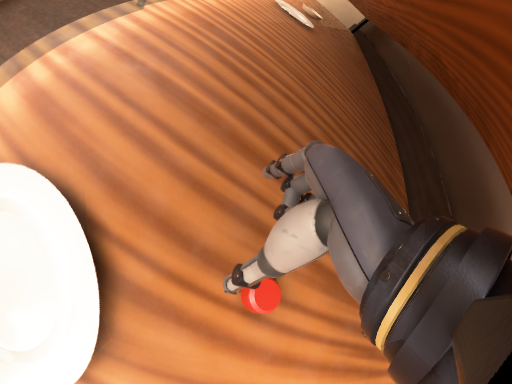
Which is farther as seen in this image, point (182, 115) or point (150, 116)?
point (182, 115)

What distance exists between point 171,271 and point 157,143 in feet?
0.478

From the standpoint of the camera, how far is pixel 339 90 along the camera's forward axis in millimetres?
678

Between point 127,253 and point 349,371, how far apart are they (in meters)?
0.394

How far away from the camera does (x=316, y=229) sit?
96 millimetres

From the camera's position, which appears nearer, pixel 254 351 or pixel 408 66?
pixel 254 351

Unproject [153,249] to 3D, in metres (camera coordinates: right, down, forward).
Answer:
(-0.101, 0.057, 0.193)

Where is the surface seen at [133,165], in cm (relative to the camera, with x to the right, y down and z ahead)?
(-13.3, -2.9, 20.9)

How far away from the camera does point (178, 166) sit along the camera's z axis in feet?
0.790

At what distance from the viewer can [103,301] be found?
0.145 metres

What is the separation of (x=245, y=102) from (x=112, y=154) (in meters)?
0.235

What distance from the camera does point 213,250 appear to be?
22.9 centimetres

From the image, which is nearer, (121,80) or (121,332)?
(121,332)

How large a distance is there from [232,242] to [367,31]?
372.4 cm

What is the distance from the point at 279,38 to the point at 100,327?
79.7cm

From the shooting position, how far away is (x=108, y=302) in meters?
0.148

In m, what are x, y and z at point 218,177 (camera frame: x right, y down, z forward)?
(-0.047, -0.018, 0.267)

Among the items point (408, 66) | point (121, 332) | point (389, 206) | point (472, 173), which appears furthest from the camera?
point (408, 66)

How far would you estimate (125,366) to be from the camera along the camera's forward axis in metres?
0.129

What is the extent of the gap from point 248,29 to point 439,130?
3.112 ft

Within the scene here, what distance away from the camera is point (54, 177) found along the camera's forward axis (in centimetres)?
15.2

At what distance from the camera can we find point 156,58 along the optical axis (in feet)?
0.909

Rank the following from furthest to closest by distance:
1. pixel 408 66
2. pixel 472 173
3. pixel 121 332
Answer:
pixel 408 66
pixel 472 173
pixel 121 332
